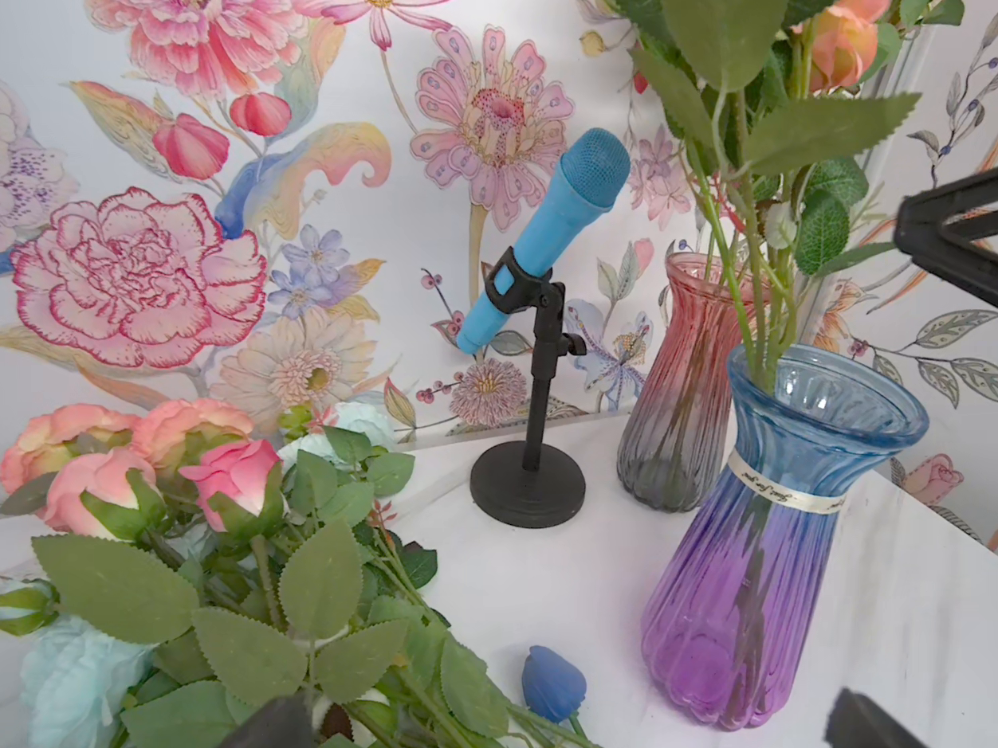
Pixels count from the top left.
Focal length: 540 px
**If this photo were flipped left-to-right, on which side would the pink bud at 257,112 appear, right or left?**
right

**To stop the pink bud at 257,112 from being pushed sideways into the blue bud at 555,687, which side of the pink bud at 257,112 should a stopper go on, left or right, as the camera sees it?**
right

